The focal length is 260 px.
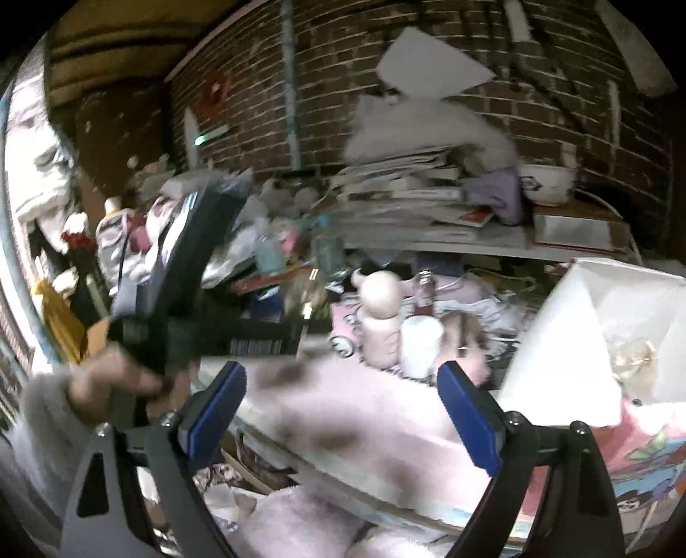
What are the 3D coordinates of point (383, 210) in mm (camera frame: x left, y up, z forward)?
(-67, 131, 415)

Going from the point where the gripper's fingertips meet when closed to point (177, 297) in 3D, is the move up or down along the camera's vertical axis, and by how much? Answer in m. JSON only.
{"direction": "up", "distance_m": 0.033}

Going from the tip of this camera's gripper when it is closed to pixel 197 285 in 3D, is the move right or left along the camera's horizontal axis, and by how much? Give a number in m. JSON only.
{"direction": "left", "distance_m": 0.083}

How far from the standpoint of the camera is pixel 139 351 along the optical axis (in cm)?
11.4

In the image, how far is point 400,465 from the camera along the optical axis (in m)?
0.167

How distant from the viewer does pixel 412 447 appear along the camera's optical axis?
7.10 inches

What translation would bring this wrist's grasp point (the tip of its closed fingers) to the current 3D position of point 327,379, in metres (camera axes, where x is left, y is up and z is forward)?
(0.016, -0.053, 0.128)

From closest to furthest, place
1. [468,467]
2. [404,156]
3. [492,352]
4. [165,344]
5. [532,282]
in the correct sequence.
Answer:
[165,344] → [468,467] → [492,352] → [532,282] → [404,156]

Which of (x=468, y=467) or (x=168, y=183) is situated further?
(x=168, y=183)

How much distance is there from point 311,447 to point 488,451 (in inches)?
6.55

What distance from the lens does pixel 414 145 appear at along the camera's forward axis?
45.2cm

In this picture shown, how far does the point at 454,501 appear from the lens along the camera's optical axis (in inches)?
5.16

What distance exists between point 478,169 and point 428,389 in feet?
1.364

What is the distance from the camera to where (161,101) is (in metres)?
1.050

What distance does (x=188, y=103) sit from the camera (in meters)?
1.009

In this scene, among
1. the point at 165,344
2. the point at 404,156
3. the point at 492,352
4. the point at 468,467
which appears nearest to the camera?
the point at 165,344

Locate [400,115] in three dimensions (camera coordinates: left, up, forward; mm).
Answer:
(-123, 375, 460)

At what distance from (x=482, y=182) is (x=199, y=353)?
0.434 meters

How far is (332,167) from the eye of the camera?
0.787 m

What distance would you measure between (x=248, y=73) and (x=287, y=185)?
66.8 cm

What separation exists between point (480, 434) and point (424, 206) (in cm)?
38.9

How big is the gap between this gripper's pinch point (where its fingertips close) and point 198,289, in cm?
9.1

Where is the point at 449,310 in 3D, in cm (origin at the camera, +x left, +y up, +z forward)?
(-14.5, -2.6, 33.7)

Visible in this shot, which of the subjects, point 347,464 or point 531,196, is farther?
point 531,196

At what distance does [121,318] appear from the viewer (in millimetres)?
104

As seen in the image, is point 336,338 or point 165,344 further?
point 336,338

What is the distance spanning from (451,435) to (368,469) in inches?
2.95
